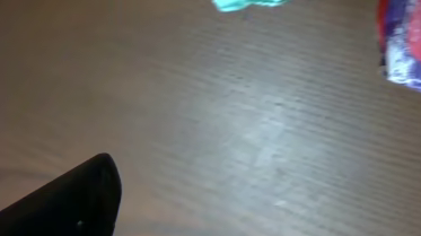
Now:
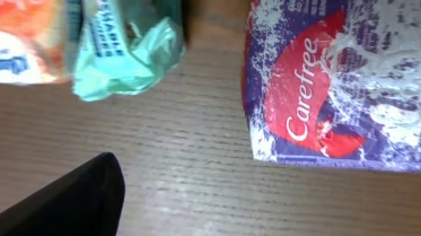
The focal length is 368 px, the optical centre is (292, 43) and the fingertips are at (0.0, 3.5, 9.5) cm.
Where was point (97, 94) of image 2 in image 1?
[235, 4]
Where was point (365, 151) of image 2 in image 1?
out of view
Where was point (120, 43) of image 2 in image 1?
out of view
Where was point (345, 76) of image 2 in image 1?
out of view
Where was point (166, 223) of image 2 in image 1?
[280, 136]
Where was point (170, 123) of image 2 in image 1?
[294, 44]
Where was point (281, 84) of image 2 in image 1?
out of view
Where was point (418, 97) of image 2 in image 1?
out of view
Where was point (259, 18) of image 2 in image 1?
out of view
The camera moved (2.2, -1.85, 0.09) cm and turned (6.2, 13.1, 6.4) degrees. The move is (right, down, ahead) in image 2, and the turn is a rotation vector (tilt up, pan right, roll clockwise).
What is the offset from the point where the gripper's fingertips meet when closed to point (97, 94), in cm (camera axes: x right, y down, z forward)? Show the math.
Match in image 1: (235, 4)
Lens distortion: small
Corrected for the turn = (235, 4) rotated by (-6.2, -13.1, -6.4) degrees = (143, 55)
Parallax in x = 143 − 97 = 46 px
Pixels from centre = 143 − 292 = -149 px
Depth = (focal length × move right − pixels from centre × move ahead) / parallax = (368 × 2.2 − (-149) × 0.09) / 46 = (809.6 − (-13.41)) / 46 = 823.01 / 46 = 17.9 cm
Right of the camera = (x − centre x) × depth / focal length = (97 − 292) × 17.9 / 368 = -9.5 cm
Down from the camera = (y − centre y) × depth / focal length = (94 − 43) × 17.9 / 368 = 2.5 cm
Offset = (right, down, depth) − fingertips = (-9.5, 2.5, 17.9) − (0.0, 3.5, 9.5) = (-9.5, -1.0, 8.4) cm
Between the fingers? no
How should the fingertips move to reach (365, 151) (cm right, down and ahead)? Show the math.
Match in image 1: out of view, so can't triangulate
Depth by eye ≈ 15.0 cm
Right of the camera = (x − centre x) × depth / focal length = (365 − 292) × 15.0 / 368 = 3.0 cm
Down from the camera = (y − centre y) × depth / focal length = (151 − 43) × 15.0 / 368 = 4.4 cm
Offset = (right, down, depth) − fingertips = (3.0, 4.4, 15.0) − (0.0, 3.5, 9.5) = (3.0, 0.9, 5.5) cm
Between the fingers? no
